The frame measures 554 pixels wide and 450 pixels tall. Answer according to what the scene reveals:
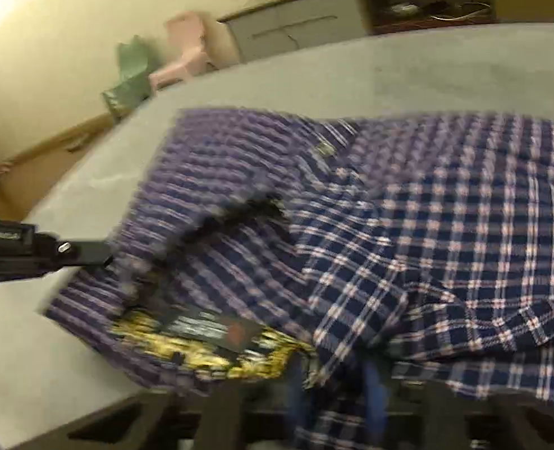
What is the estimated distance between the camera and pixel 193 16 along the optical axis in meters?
2.18

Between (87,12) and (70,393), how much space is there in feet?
9.49

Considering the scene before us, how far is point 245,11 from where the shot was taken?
5.605 ft

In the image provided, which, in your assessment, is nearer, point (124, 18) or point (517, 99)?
point (517, 99)

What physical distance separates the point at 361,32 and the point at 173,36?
4.114ft

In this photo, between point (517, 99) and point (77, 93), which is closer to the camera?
point (517, 99)

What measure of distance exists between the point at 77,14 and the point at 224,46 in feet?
3.96

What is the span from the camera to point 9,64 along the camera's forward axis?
3.01 m

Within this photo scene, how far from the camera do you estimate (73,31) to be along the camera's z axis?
2560 mm

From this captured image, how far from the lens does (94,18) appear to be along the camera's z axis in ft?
7.96

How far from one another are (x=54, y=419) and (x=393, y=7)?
1.80 metres

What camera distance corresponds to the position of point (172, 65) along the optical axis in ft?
7.37

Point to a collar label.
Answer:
(211,340)

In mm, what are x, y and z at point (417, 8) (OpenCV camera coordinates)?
(547, -925, 1515)

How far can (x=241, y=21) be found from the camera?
175.5cm

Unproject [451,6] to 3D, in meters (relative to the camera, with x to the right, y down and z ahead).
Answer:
(0.682, -0.938, 1.472)

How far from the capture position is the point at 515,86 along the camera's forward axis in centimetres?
38.3
